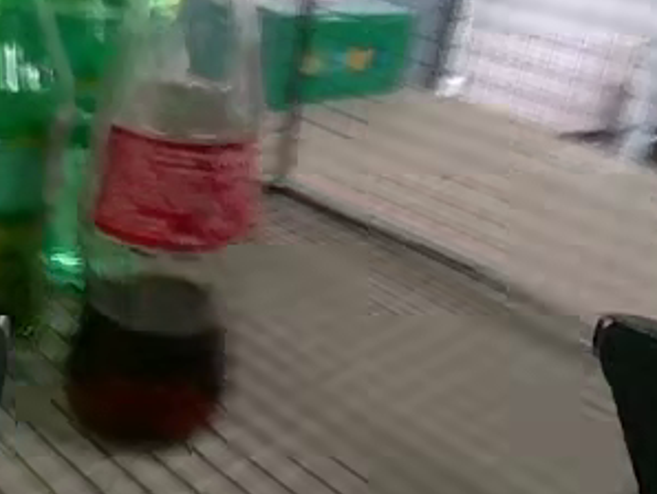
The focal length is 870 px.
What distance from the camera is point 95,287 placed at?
0.26 meters

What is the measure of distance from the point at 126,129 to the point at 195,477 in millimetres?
109

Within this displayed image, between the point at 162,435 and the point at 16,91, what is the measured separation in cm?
11.7

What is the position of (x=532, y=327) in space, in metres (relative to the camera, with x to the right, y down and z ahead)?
(0.093, 0.037, 0.413)

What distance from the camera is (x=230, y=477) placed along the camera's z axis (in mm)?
271

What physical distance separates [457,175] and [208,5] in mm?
393

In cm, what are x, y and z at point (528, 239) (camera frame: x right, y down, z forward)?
(11.3, -0.4, 51.7)

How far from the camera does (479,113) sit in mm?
798

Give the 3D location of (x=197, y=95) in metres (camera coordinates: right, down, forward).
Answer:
(-0.036, -0.042, 0.241)

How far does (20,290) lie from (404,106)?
54.0cm

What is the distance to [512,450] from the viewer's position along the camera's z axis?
319 millimetres

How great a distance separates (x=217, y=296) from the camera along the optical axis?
0.27 m

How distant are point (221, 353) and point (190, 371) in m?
0.01

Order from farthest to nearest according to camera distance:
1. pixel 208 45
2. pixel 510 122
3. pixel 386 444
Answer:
pixel 510 122 → pixel 386 444 → pixel 208 45

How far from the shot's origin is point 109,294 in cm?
26.1

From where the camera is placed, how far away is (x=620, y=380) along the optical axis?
0.331 feet

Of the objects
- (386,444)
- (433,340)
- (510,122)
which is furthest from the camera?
(510,122)

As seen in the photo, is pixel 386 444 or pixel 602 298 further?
pixel 602 298

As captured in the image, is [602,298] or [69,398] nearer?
[69,398]

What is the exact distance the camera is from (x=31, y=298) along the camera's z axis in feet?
0.93

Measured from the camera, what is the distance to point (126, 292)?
10.15 inches

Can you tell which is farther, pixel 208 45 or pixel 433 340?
pixel 433 340

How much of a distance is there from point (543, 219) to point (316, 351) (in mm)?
254
